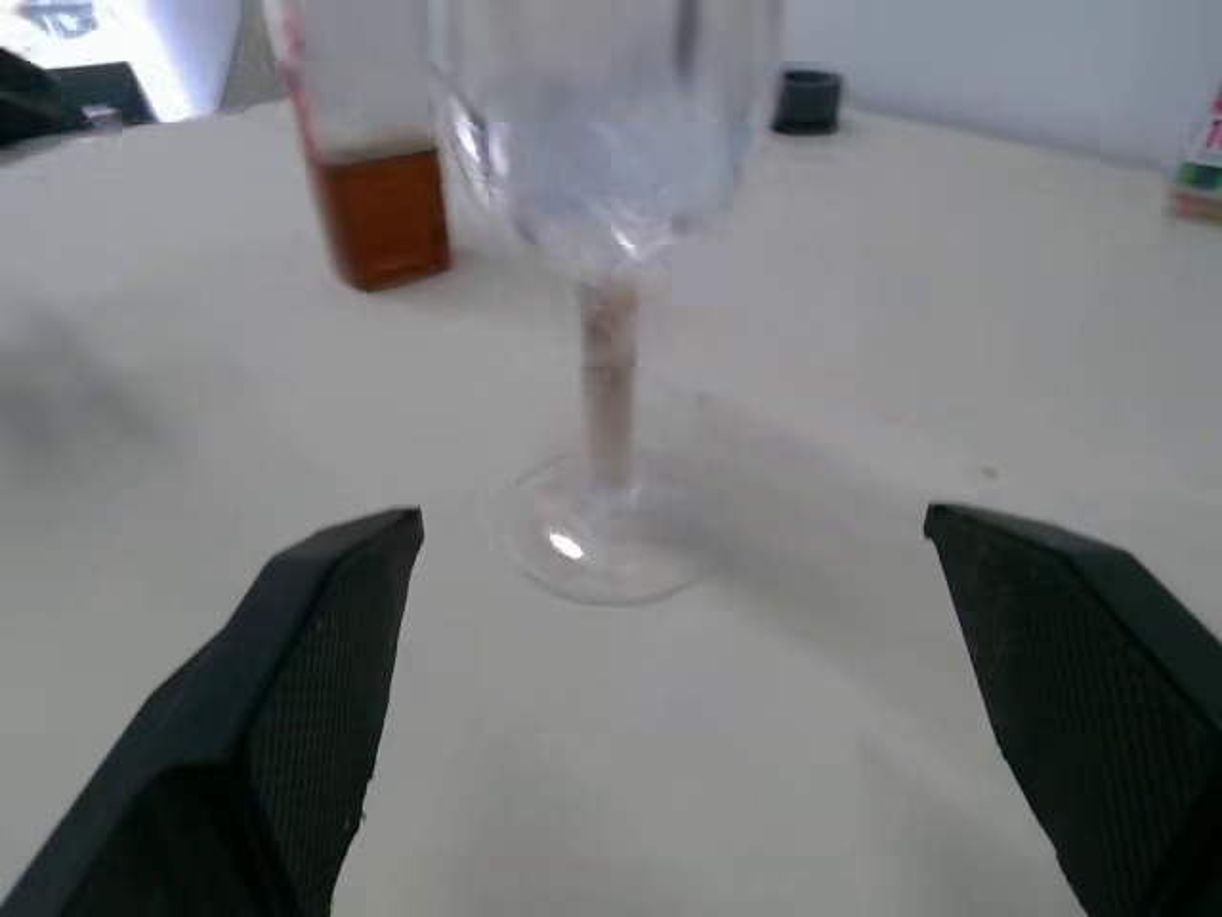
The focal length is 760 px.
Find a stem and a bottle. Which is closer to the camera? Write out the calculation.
Stem: pixel (613, 300), depth ≈ 17.2 cm
Bottle: pixel (354, 56), depth ≈ 29.2 cm
Compare the depths: 17.2 < 29.2
Closer to the camera: stem
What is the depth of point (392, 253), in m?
0.356
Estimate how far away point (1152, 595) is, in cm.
7.0
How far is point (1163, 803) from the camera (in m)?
0.061
